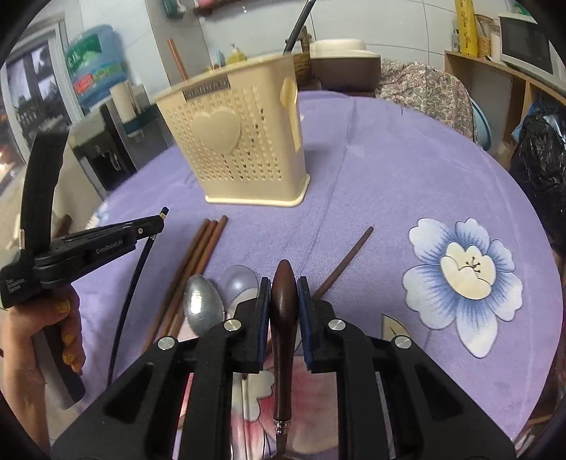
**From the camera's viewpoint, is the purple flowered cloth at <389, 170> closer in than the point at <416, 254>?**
No

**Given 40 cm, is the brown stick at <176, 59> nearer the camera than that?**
Yes

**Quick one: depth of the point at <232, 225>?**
Approximately 23.7 cm

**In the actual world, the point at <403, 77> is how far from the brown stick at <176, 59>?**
Approximately 69.3 cm

